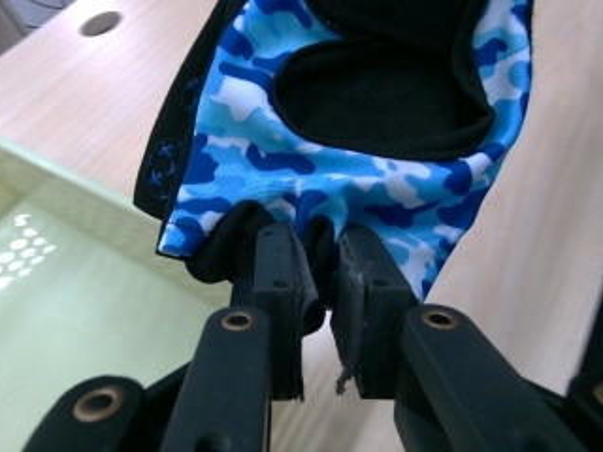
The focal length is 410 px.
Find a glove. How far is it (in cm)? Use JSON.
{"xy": [343, 112], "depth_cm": 10.4}
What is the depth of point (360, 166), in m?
0.097
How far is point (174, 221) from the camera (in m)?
0.092
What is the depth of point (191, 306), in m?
0.242
